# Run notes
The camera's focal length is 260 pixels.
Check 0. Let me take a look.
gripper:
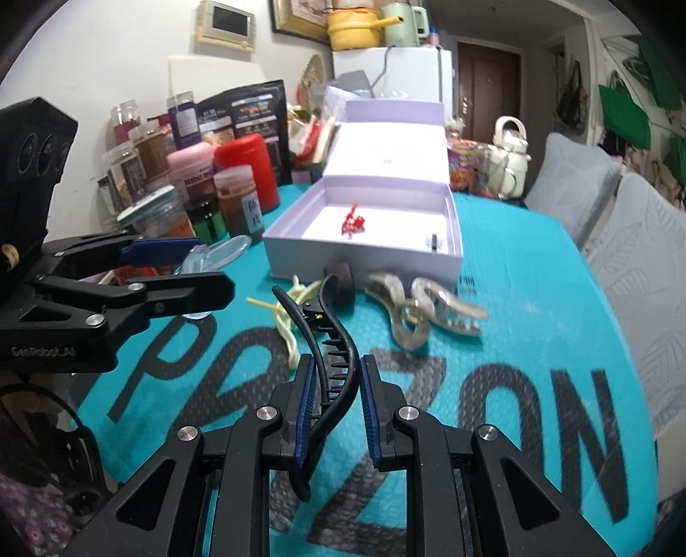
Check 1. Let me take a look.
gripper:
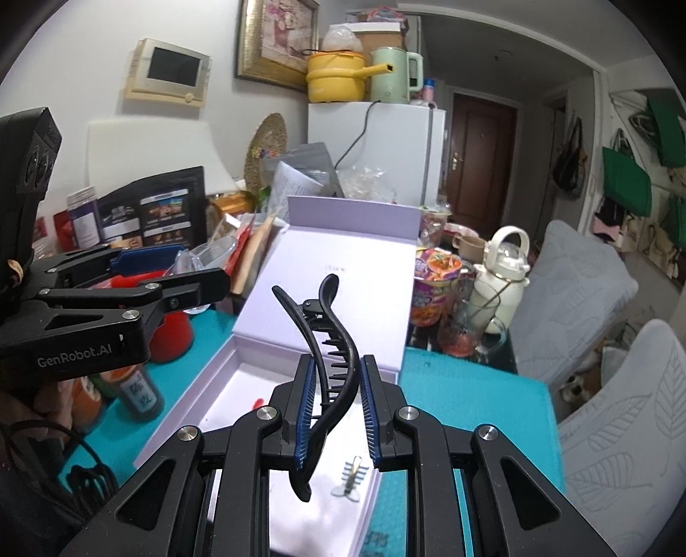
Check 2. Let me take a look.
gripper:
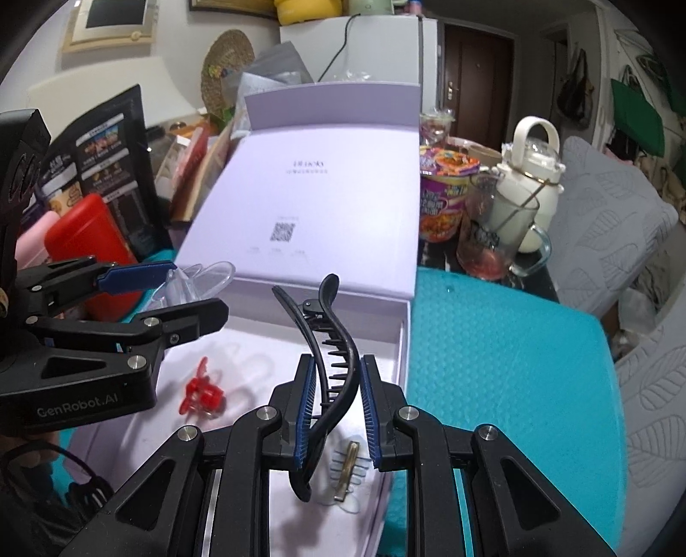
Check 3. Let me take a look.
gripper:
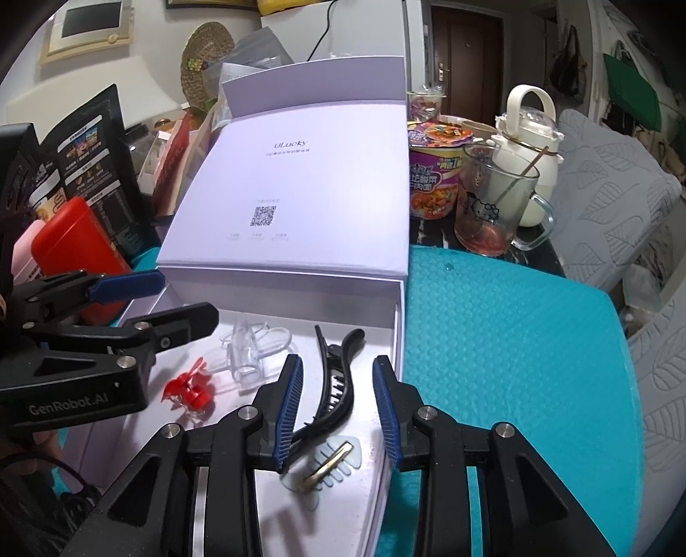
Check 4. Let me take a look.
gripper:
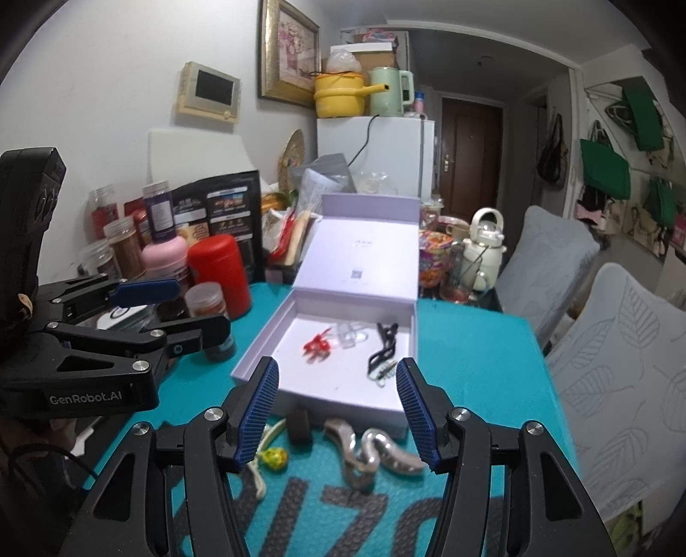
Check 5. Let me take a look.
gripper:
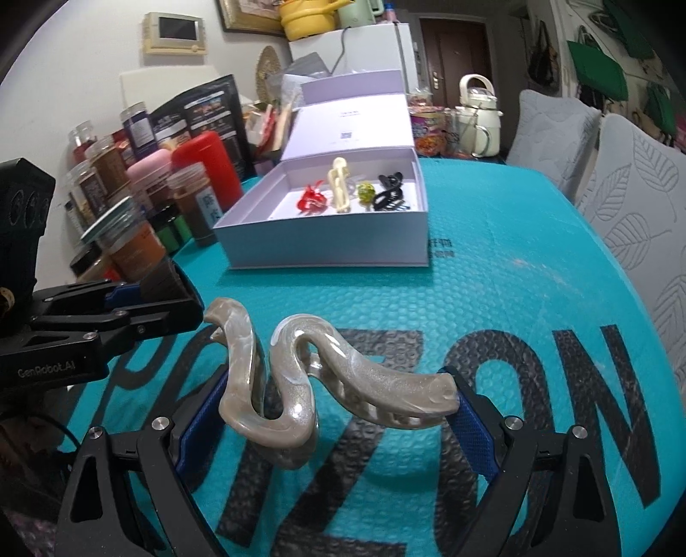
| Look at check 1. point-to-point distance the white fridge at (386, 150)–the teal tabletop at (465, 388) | 81.0cm |
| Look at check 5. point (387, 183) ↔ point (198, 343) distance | 31.7cm |
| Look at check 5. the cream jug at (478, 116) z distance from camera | 39.7cm |
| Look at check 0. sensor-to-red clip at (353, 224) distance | 38.3cm |
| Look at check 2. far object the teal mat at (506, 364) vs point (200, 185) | Point (200, 185) |
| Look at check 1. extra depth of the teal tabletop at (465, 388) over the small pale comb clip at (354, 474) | 8.9cm |
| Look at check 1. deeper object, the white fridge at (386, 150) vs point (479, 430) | The white fridge at (386, 150) |
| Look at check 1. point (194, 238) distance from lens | 37.7cm |
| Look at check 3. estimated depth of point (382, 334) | 19.9cm |
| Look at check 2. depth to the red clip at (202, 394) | 17.0cm |
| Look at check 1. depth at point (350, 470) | 23.2cm |
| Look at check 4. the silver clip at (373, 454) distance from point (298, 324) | 28.5cm |
